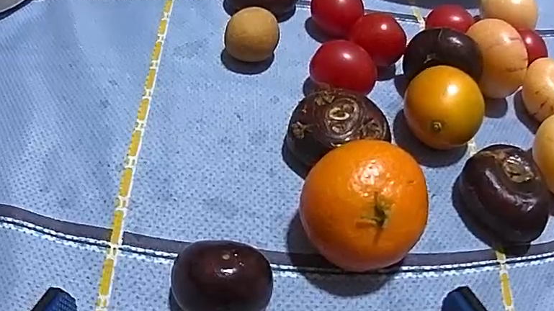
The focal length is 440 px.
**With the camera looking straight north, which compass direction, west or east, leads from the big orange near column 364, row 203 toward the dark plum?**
West

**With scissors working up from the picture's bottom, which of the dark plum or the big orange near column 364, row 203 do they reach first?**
The dark plum

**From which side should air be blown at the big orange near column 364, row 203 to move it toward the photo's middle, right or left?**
Right

